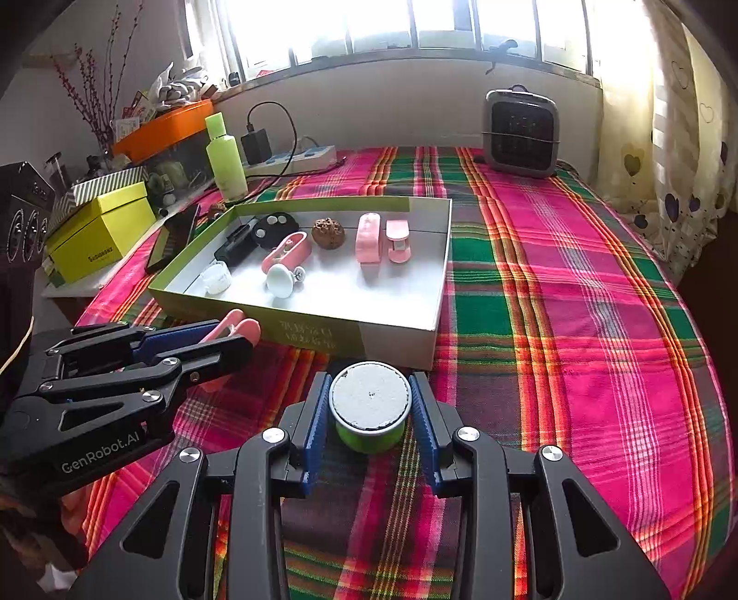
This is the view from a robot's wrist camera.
In this image, the depth of pixel <387, 79> is roughly 0.456m.
The estimated depth of pixel <526, 153> from the camera is 0.318m.
Measured from the camera, pixel <344, 92> is 0.491m away.
The range from the camera to pixel <303, 272> is 0.221m.
The distance of pixel <509, 380> from pixel <576, 218> is about 0.249m.
Of pixel <509, 380> and pixel <485, 170>, the camera is farther from pixel <485, 170>.
